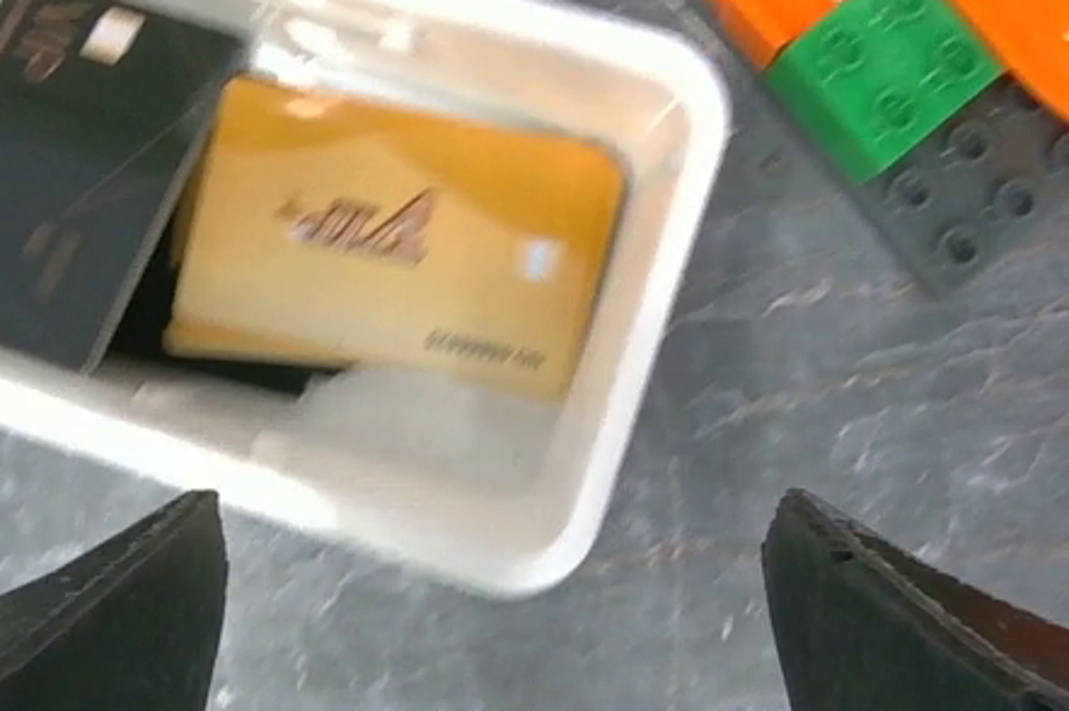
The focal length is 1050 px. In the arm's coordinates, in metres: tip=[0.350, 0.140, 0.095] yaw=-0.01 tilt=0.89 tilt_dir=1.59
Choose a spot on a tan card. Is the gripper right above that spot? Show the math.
Tan card: at (400, 230)
Spot straight below the gripper: (508, 465)
Offset right in the picture ~ -0.024 m
Offset up in the picture ~ 0.052 m
Picture right, in the arm's axes = (cos(yaw), sin(yaw)) = (cos(-0.01), sin(-0.01)) = (1.000, -0.010)
Picture up, in the arm's axes = (-sin(yaw), cos(yaw)) = (0.010, 1.000)
Move = offset right * picture right + offset up * picture up = -0.024 * (1.000, -0.010) + 0.052 * (0.010, 1.000) = (-0.023, 0.052) m
Goal = tip + move = (0.350, 0.140) + (-0.023, 0.052) = (0.327, 0.192) m
Distance to move = sqrt((-0.023)**2 + 0.052**2) = 0.057 m
Lined up (within 0.02 m)? 0.057 >= 0.02, so no
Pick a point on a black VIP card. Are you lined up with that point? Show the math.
Black VIP card: at (22, 218)
Spot straight below the gripper: (508, 465)
Offset right in the picture ~ -0.100 m
Offset up in the picture ~ 0.052 m
Picture right, in the arm's axes = (cos(yaw), sin(yaw)) = (cos(-0.01), sin(-0.01)) = (1.000, -0.010)
Picture up, in the arm's axes = (-sin(yaw), cos(yaw)) = (0.010, 1.000)
Move = offset right * picture right + offset up * picture up = -0.100 * (1.000, -0.010) + 0.052 * (0.010, 1.000) = (-0.099, 0.053) m
Goal = tip + move = (0.350, 0.140) + (-0.099, 0.053) = (0.251, 0.193) m
Distance to move = sqrt((-0.099)**2 + 0.053**2) = 0.112 m
Lined up (within 0.02 m)? 0.112 >= 0.02, so no
